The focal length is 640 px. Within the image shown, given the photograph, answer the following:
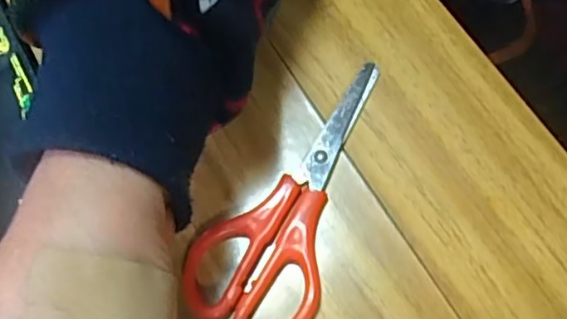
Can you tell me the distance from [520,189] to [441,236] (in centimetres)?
3.9

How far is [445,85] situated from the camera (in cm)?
27.4

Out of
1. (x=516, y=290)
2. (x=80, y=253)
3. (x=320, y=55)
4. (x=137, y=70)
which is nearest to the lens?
(x=80, y=253)

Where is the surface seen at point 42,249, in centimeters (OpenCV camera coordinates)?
(-6.3, 2.3, 17.1)

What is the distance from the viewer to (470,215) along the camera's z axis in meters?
0.253

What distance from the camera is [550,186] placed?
25.4cm

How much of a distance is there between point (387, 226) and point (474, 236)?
0.112 ft

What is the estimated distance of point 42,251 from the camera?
17.0cm

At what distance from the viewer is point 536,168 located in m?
0.257

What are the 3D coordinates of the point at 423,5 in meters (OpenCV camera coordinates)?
(0.064, -0.071, 0.290)

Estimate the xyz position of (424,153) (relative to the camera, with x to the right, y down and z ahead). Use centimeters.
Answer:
(5.8, -0.3, 26.3)

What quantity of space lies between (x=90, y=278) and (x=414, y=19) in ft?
0.613

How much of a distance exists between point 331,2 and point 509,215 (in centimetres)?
12.4

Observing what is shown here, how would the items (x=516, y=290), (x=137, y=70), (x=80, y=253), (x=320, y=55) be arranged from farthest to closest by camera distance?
(x=320, y=55) > (x=516, y=290) > (x=137, y=70) > (x=80, y=253)

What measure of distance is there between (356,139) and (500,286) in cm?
8.0

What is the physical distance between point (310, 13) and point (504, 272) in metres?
0.141

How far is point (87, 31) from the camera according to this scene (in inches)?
7.68

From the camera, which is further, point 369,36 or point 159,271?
point 369,36

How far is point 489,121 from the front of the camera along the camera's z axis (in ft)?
0.872

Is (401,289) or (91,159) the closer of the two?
(91,159)

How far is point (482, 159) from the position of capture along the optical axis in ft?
0.854

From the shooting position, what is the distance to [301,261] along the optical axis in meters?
0.249

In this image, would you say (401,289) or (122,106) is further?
(401,289)
